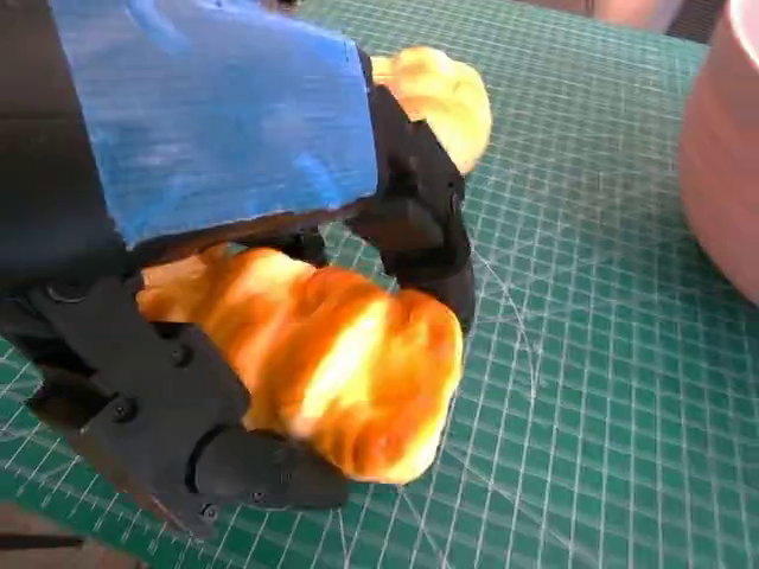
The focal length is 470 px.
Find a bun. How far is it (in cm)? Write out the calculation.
Pixel: (444, 101)
Edges: (401, 50), (488, 142)
Apparent size = sqrt((488 - 401)**2 + (142 - 50)**2) = 127 px
Physical size ~ 6.0 cm
Distance = focal length * physical size / apparent size = 470 * 6.0 / 127 = 22.2 cm
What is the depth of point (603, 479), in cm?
16.3
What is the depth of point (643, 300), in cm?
21.0
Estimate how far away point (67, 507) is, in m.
0.15
